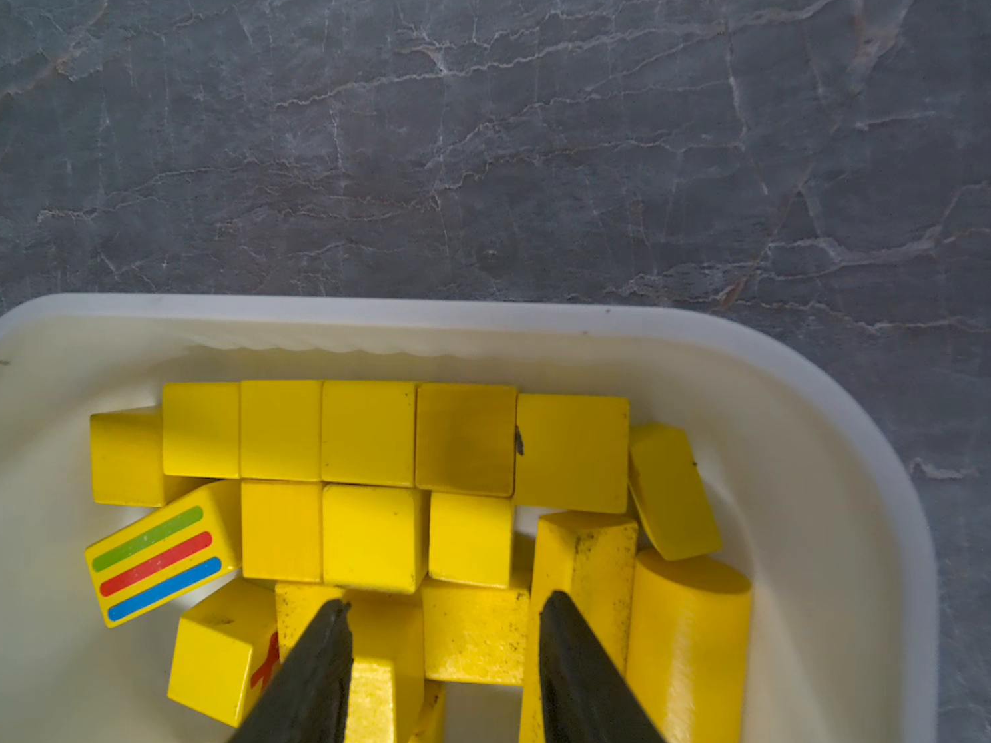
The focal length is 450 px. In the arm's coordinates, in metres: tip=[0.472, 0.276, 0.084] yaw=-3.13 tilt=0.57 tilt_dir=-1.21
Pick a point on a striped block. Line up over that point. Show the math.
Striped block: at (177, 549)
Where the gripper would land: (470, 571)
Gap right in the image ≈ -0.102 m
Gap up in the image ≈ -0.001 m
Image right, in the arm's axes = (cos(yaw), sin(yaw)) = (cos(-3.13), sin(-3.13)) = (-1.000, -0.012)
Image up, in the arm's axes = (-sin(yaw), cos(yaw)) = (0.012, -1.000)
Move = gap right × image right + gap up × image up = -0.102 × (-1.000, -0.012) + (-0.001) × (0.012, -1.000) = (0.102, 0.002) m
New position = tip + move = (0.472, 0.276) + (0.102, 0.002) = (0.574, 0.278) m
Length of the move = √(0.102² + 0.002²) = 0.102 m
Lined up to begin with (within 0.02 m)? 0.102 ≥ 0.02, so no
